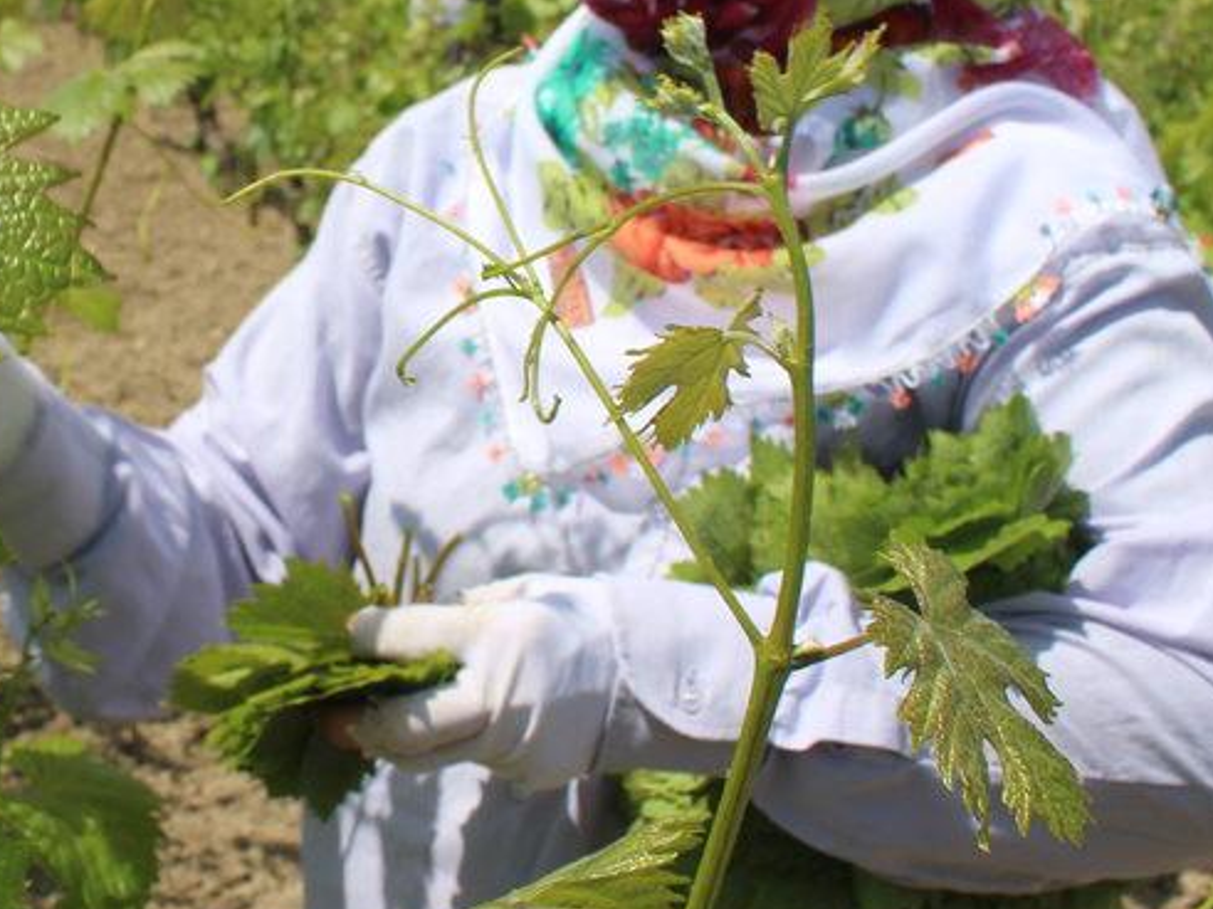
Would you mind estimating how wide the white glove near (x=500, y=678) is? (in metres) Number only.
0.10

Depth reading at the white glove near (x=500, y=678)? (in metres) Number only.
1.40

